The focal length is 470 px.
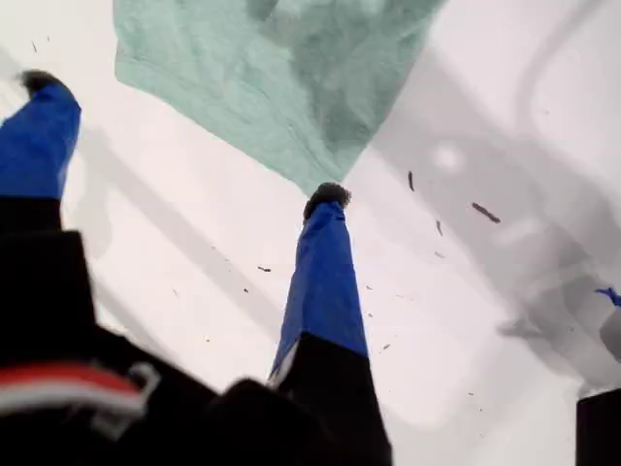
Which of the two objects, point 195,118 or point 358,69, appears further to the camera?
point 195,118

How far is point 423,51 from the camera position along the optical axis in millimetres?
212

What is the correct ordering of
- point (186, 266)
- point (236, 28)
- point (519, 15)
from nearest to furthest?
point (519, 15), point (236, 28), point (186, 266)

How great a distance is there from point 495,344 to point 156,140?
25.0 centimetres

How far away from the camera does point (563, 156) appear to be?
0.207 meters

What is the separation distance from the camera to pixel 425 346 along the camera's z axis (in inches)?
11.30

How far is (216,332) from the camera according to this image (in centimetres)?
39.5

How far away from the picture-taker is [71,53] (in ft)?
1.101

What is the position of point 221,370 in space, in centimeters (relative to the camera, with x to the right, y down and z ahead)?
(-7.5, 12.0, 41.8)

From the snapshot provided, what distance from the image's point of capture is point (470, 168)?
0.226 m

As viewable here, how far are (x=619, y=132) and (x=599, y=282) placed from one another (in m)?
0.072

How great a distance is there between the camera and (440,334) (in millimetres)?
278

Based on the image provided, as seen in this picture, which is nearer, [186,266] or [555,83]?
[555,83]

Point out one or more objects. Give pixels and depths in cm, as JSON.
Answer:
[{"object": "tshirt", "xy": [272, 67], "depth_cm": 25.3}]

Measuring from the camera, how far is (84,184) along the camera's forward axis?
1.294 ft

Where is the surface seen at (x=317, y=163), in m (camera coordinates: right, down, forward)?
(0.006, -0.040, 0.267)

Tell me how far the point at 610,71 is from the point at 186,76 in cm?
21.9

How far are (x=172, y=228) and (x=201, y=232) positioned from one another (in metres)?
0.030
